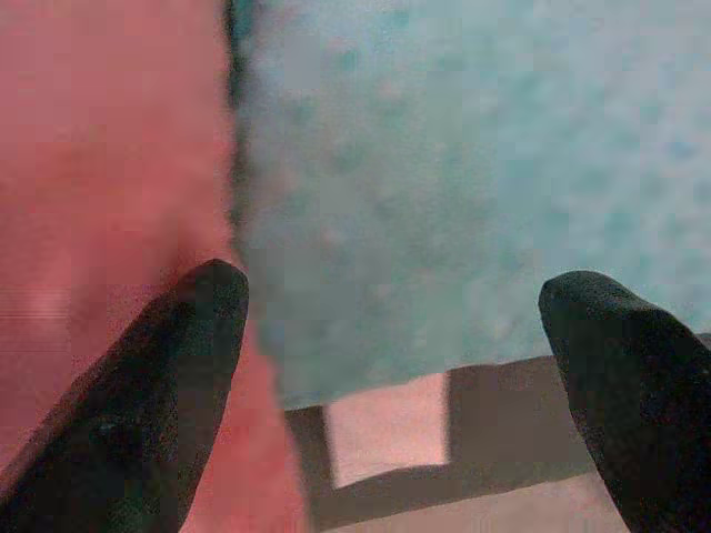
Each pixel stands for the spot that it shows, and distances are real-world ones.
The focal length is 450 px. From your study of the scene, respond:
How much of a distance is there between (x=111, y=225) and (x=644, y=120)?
19.3cm

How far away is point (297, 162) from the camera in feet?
0.481

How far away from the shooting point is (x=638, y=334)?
0.071m

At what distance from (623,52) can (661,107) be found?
0.027 m

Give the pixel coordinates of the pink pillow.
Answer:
(110, 167)

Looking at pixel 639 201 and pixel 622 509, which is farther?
pixel 639 201

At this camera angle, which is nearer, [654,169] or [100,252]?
[100,252]

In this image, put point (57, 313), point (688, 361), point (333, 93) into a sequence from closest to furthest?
point (688, 361), point (57, 313), point (333, 93)

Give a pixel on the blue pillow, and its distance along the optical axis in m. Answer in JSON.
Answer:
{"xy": [466, 167], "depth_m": 0.161}

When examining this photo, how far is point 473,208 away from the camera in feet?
0.540

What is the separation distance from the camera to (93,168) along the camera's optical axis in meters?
0.098

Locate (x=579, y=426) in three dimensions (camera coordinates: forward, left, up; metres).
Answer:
(0.089, -0.045, -0.033)

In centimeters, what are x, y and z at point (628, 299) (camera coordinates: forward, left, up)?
(8.2, -5.0, -0.7)

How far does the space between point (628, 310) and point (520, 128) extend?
10.4 centimetres

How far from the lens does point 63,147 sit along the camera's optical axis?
0.094 meters

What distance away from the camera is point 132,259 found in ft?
0.336

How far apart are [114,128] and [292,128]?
56 mm

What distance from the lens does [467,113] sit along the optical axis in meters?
0.157

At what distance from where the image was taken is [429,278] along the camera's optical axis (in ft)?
0.551
